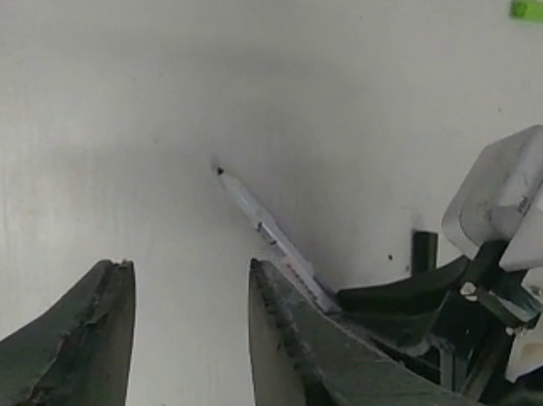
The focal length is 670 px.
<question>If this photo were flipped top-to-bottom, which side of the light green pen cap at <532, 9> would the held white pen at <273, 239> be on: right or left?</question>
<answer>left</answer>
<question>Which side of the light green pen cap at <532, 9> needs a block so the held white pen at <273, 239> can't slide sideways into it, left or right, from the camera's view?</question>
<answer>left</answer>
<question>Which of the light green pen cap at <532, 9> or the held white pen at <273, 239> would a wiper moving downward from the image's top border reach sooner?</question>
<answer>the light green pen cap</answer>
